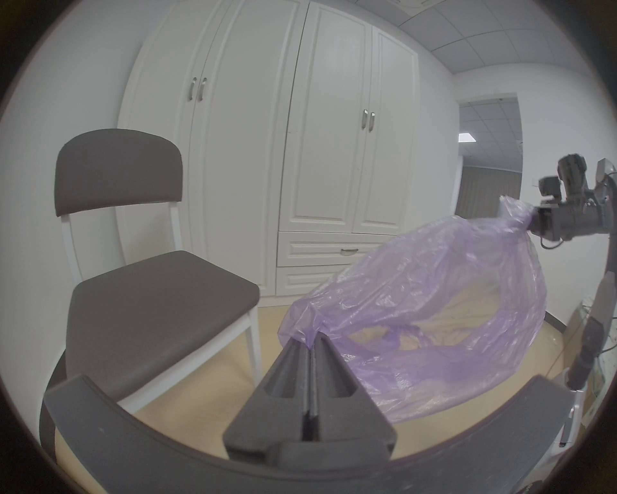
| more remote of the surface at column 420, row 146 and the surface at column 339, row 98 | the surface at column 420, row 146 |
| farther of the surface at column 289, row 204 and the surface at column 256, row 158 | the surface at column 289, row 204 |
| the surface at column 332, row 206 distance to camera | 80.8 centimetres |
| camera-to-surface at column 228, row 384 distance | 45.6 centimetres |
| sensor-to-surface at column 248, row 130 distance | 57.2 centimetres |
